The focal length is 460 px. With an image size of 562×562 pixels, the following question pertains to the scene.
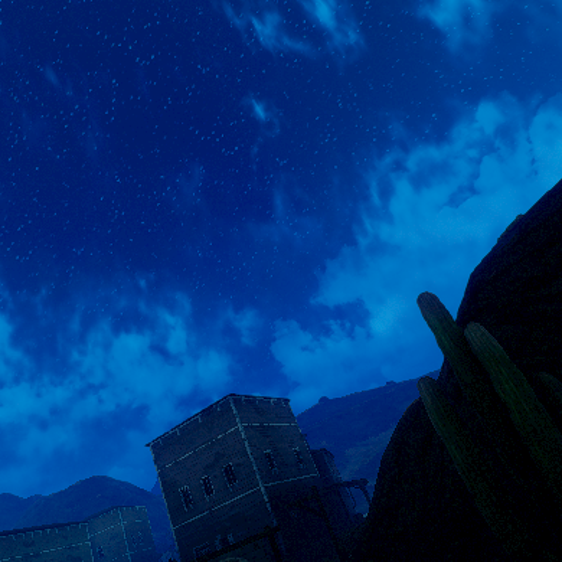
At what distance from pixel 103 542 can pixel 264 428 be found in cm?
4405

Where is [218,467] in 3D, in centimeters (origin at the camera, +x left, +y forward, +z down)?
(423, 2945, 1251)

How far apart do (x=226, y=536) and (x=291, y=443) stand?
26.8ft

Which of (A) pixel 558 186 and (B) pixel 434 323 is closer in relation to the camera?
(B) pixel 434 323

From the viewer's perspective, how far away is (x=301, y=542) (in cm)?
2648

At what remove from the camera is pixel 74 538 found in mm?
46196

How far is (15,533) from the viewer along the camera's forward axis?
40.3m

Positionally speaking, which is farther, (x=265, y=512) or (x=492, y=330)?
(x=265, y=512)

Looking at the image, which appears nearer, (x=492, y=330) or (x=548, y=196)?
(x=492, y=330)

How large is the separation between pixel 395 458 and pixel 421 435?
1985mm

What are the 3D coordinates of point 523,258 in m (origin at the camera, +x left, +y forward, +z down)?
(-5.40, 10.86, -0.42)

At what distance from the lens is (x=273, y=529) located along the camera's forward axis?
39.6ft

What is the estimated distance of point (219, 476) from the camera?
2923 cm

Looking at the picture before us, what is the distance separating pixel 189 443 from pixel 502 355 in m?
28.8

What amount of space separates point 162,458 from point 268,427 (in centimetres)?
807

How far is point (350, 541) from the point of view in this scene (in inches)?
756

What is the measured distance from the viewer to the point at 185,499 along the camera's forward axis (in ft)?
99.3

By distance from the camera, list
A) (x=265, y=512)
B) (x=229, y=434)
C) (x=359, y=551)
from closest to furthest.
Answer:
1. (x=359, y=551)
2. (x=265, y=512)
3. (x=229, y=434)

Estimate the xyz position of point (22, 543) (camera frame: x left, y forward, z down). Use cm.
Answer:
(2484, 4062, 2534)

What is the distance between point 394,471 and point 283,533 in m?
16.6

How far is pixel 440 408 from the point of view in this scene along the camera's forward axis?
633 cm

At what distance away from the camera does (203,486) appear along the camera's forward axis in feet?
97.3

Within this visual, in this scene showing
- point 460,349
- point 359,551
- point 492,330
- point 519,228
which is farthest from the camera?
point 359,551
